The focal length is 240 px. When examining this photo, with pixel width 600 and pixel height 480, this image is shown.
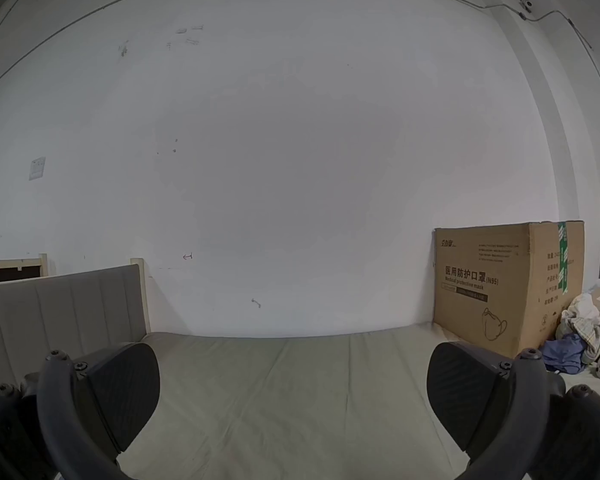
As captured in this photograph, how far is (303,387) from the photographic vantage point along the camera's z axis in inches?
26.73

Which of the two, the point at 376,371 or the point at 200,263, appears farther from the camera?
the point at 200,263

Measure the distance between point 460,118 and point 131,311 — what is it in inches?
82.67

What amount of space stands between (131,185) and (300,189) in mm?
923

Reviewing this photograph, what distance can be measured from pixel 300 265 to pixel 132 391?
3.539 ft

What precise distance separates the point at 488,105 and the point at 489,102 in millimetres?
41

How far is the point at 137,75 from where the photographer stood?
107.4 centimetres

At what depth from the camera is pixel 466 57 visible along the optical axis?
3.834 ft

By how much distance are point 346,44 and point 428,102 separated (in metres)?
0.609

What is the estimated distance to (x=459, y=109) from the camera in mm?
1168

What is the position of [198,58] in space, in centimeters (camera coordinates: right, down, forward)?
(-60.4, -108.4, 109.6)

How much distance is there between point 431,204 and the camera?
3.834ft

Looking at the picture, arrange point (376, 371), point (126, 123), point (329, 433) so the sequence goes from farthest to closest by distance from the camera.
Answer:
point (126, 123)
point (376, 371)
point (329, 433)

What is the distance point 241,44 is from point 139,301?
60.85 inches

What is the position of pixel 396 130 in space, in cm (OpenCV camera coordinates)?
(52.1, -58.4, 115.3)

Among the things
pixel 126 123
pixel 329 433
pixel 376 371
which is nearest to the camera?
pixel 329 433

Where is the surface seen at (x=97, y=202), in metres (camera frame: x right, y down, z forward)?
(-1.167, -0.199, 1.074)

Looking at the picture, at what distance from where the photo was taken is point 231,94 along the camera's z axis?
1.110 m

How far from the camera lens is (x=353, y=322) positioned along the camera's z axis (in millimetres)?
1152

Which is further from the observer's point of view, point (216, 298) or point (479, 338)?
point (216, 298)

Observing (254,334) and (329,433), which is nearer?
(329,433)

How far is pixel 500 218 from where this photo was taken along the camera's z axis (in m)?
1.196

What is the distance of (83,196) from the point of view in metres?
1.066
